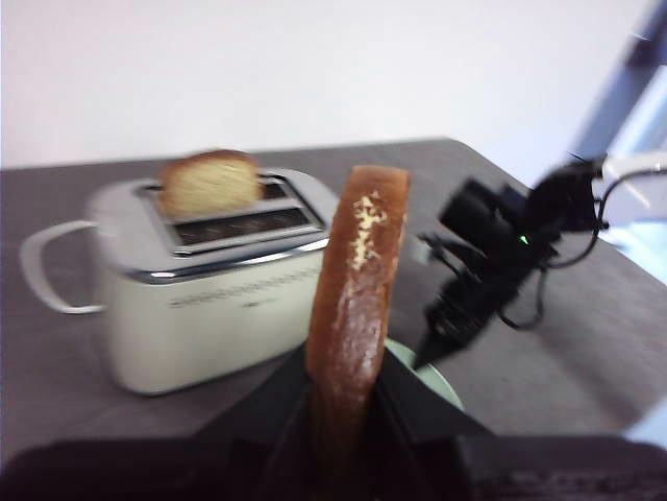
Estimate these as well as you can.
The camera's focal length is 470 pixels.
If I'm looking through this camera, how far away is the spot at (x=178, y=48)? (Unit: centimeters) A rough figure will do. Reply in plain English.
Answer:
That's 77 centimetres.
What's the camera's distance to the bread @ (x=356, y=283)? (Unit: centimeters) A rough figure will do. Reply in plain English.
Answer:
Somewhere near 10 centimetres.
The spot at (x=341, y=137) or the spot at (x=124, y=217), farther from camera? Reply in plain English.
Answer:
It would be the spot at (x=341, y=137).
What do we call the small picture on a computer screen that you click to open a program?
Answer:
An icon
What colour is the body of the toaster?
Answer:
Creamy white
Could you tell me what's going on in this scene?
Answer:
A gripper is holding a slice of bread up close to the camera, above a table. Behind it, a two-slot toaster has another slice poking out of one slot, and part of a plate is visible beneath the gripper. On the right, a black robot arm with a cable reaches in over the table.
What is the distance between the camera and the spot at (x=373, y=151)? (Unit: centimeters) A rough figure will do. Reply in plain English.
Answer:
109 centimetres, roughly.
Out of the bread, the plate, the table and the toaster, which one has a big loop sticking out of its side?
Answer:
Toaster
